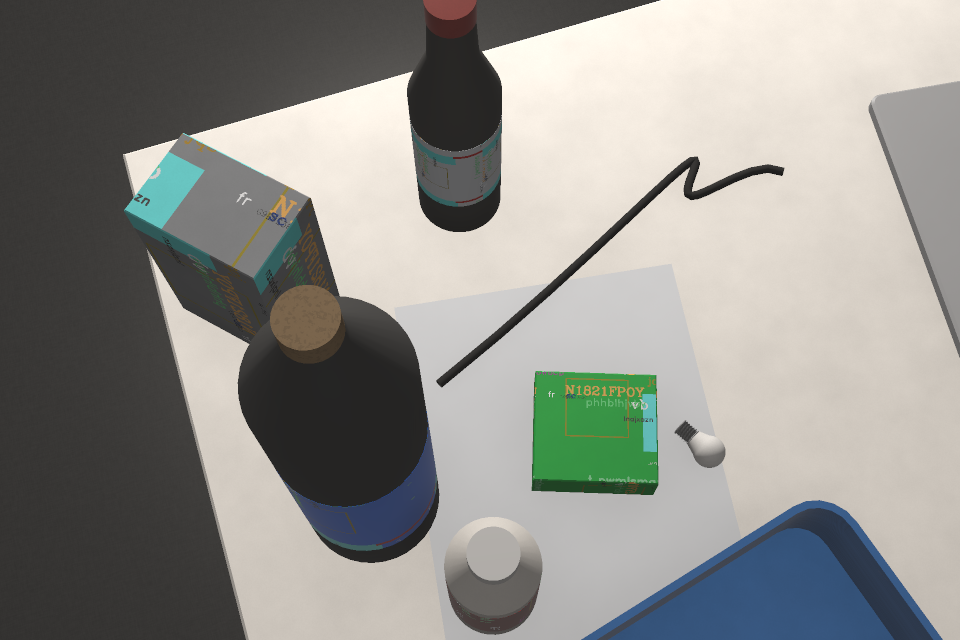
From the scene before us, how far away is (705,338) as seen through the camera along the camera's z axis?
32.71 inches

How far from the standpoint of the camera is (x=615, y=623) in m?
0.70

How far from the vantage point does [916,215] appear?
85.3cm

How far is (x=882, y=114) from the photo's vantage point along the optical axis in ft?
2.90

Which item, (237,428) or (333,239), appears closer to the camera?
(237,428)

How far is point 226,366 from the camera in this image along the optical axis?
0.83 m

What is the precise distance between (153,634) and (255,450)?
0.97 metres

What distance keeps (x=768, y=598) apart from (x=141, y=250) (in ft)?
4.48

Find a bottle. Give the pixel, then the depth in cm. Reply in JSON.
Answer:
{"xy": [456, 120], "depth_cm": 72.9}

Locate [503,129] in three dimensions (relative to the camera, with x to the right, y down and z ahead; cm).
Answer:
(1.8, -14.3, 89.6)

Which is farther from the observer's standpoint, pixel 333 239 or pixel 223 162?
pixel 333 239

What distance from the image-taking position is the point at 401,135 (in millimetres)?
895

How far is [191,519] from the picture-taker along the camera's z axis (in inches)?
67.70

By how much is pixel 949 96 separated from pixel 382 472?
55.5 cm

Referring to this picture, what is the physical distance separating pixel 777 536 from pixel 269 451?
36.8 centimetres

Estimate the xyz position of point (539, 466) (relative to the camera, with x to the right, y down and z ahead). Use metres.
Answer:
(0.038, 0.094, 0.766)

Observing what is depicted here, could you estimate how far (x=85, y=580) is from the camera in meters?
1.69

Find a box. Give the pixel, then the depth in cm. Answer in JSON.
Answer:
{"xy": [595, 433], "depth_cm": 77.4}

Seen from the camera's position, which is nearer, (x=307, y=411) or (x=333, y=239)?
(x=307, y=411)
